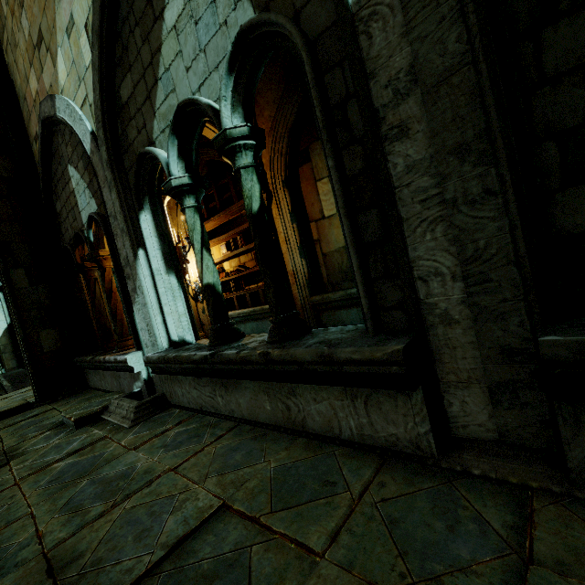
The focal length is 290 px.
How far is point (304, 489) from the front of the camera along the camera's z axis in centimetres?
179

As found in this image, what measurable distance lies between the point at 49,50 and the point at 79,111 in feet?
4.98

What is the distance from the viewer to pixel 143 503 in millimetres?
2059

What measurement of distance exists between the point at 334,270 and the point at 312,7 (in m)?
4.83

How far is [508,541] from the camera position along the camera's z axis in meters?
1.23

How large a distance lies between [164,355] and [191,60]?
308 cm

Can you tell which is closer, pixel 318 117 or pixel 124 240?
pixel 318 117

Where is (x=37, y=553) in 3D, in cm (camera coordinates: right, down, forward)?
(-159, 163, 183)

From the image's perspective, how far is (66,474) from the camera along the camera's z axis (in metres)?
2.81

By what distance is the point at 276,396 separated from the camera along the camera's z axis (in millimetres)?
2510

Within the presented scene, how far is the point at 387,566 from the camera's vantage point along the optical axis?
1.25 meters

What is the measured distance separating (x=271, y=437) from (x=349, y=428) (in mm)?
814

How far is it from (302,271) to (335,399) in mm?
4510

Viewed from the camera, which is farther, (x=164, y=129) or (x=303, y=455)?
(x=164, y=129)

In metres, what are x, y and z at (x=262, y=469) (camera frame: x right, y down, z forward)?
(-0.21, 1.27, 2.10)

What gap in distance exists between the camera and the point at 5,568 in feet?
5.83

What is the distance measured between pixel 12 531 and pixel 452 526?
2.98m

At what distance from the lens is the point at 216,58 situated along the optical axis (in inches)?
100.0

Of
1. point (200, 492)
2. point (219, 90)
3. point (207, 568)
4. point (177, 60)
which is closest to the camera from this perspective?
point (207, 568)

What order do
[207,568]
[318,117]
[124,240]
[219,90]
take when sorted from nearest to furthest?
[207,568], [318,117], [219,90], [124,240]

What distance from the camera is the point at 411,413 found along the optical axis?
68.7 inches

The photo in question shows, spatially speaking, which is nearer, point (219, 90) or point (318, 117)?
point (318, 117)

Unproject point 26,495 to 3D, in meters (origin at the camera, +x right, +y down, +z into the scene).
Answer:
(-2.37, 1.81, 2.60)
